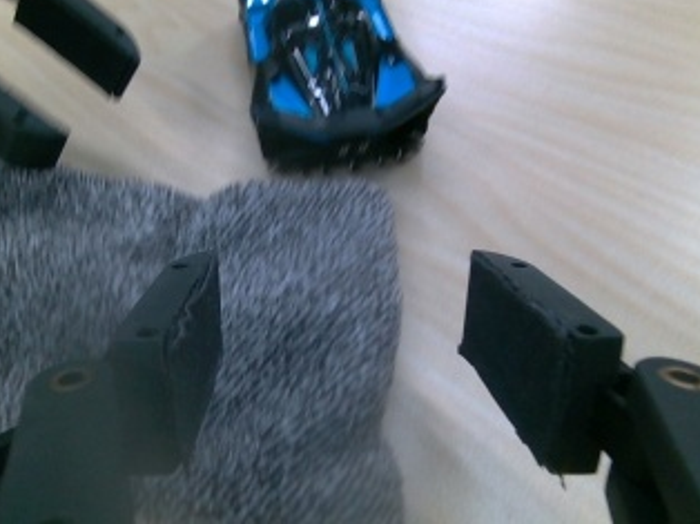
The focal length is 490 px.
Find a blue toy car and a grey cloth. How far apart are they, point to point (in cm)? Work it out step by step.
Blue toy car: at (344, 96), depth ≈ 17.5 cm
Grey cloth: at (41, 259), depth ≈ 16.0 cm
Gap in the image plane ≈ 11.7 cm
Depth gap = 17.5 - 16.0 = 1.5 cm
Total distance = √(gap in the image plane² + depth gap²) = √(11.7² + 1.5²) = 11.8 cm
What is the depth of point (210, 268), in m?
0.091
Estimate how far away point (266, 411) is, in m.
0.114
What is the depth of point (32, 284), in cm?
15.5
